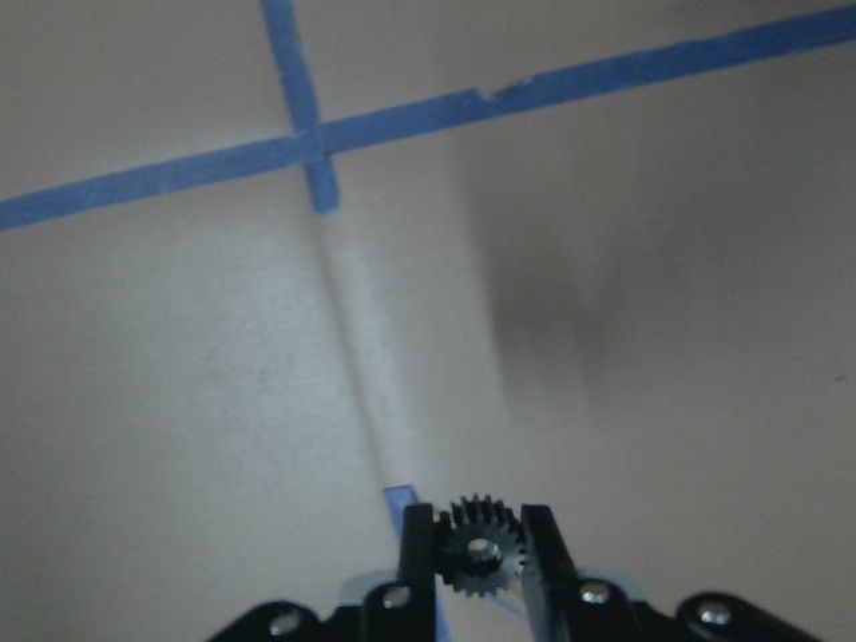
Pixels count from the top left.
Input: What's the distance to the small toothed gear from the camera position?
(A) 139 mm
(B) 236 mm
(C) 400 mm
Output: A
